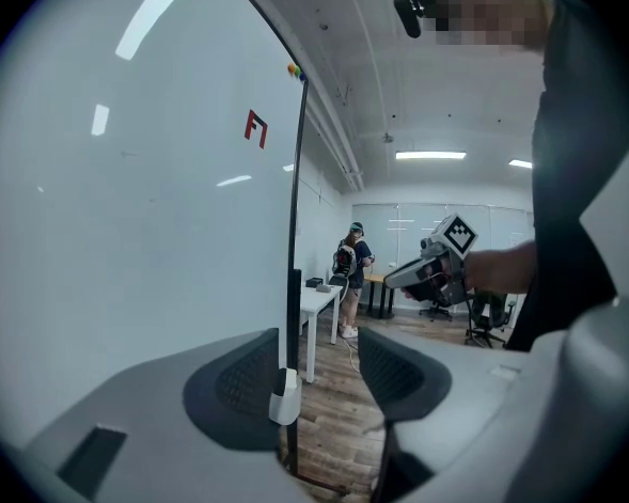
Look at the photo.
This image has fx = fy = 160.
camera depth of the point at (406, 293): 12 inches
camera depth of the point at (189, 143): 5 inches
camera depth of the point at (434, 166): 119 inches
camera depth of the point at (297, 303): 15 inches
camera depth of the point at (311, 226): 97 inches
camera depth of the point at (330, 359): 64 inches
